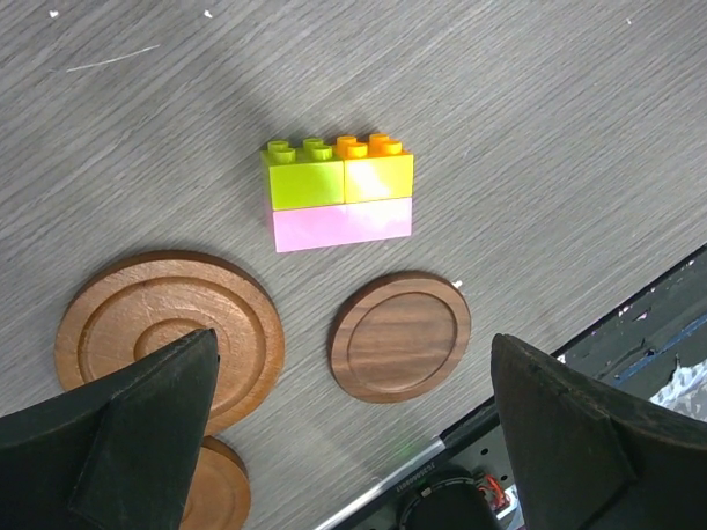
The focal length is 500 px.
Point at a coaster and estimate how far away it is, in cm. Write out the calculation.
Position in the image: (168, 294)
Edges: (73, 301), (280, 368)
Apparent size = √((280 − 73)² + (368 − 301)²) = 218 px
Actual size ≈ 10.6 cm
Depth = focal length × actual size / apparent size = 500 × 10.6 / 218 = 24.3 cm
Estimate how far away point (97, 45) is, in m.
0.194
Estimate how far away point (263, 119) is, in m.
0.225
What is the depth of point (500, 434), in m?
0.360
